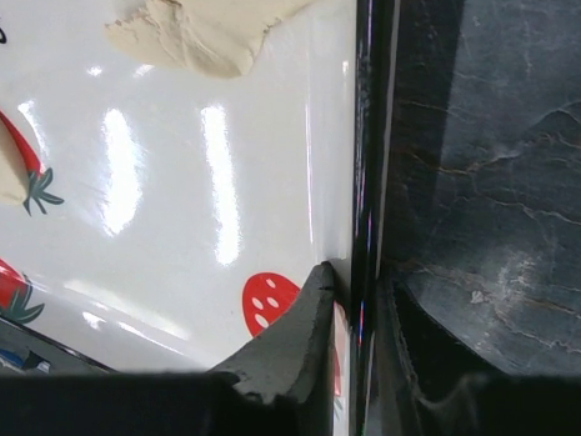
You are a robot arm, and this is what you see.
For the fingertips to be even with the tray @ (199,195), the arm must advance 2.6 cm.
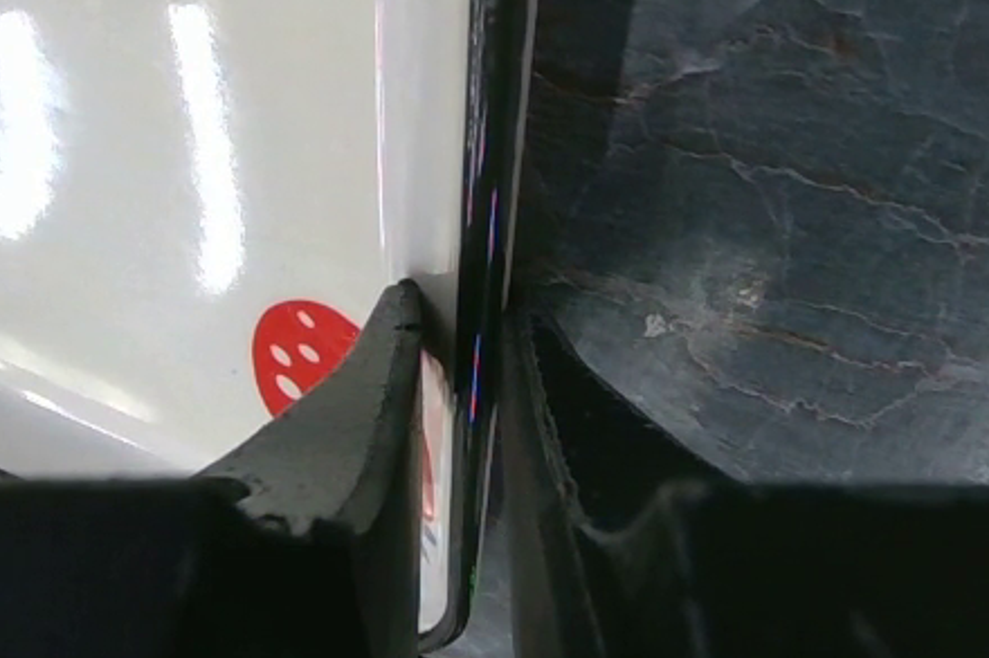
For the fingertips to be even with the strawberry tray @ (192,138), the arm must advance 2.4 cm.
